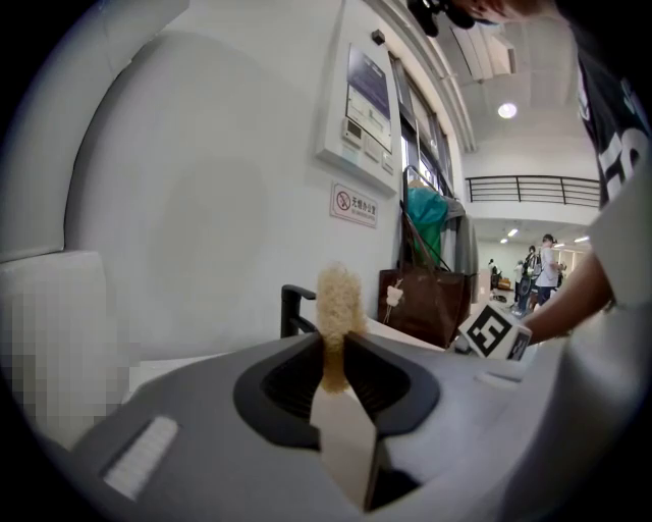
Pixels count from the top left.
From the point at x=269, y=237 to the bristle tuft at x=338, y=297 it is 29.9 cm.
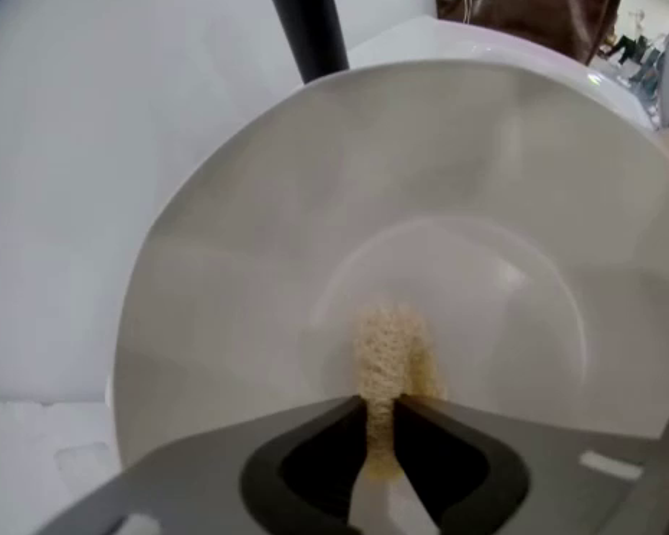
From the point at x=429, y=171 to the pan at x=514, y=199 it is 5.9 cm.
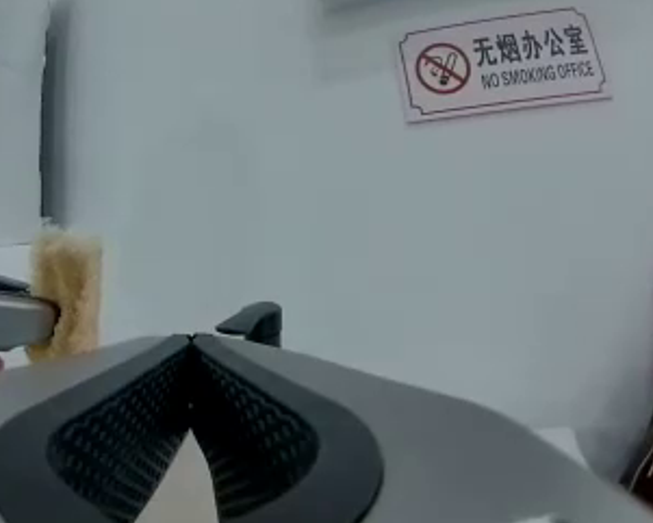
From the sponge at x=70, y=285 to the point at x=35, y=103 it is 54.6 cm.
